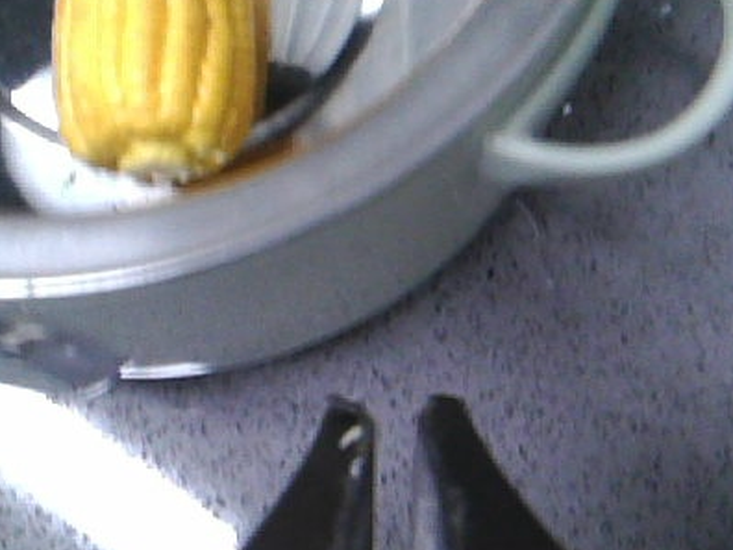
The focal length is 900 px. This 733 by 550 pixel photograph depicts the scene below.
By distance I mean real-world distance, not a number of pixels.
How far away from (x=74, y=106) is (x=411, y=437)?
0.458 ft

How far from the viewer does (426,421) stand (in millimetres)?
118

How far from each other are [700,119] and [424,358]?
135 millimetres

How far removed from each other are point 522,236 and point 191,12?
0.14 meters

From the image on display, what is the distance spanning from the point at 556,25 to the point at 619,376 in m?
0.15

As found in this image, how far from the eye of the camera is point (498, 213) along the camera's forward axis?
0.30m

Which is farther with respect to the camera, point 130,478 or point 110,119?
point 130,478

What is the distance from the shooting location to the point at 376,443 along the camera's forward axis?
0.915ft

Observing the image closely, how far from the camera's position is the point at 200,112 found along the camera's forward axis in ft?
0.68

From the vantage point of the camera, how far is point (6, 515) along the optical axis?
27.5 cm

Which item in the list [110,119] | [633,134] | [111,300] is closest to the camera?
[111,300]

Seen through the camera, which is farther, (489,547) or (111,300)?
(111,300)

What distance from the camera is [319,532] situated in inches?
3.38

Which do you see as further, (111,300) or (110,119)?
(110,119)

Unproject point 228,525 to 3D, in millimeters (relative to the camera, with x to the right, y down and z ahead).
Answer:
(-41, 73, 275)

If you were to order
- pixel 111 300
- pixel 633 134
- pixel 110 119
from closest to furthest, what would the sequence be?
pixel 111 300, pixel 110 119, pixel 633 134

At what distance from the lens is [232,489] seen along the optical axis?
0.28 m

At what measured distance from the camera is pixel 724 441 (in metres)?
0.28

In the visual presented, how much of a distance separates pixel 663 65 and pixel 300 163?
0.19 meters

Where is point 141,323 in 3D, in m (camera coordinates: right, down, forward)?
(-0.044, 0.009, 0.180)

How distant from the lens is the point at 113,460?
10.97 inches

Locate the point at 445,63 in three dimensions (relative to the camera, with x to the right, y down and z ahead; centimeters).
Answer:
(1.4, -3.9, 16.4)
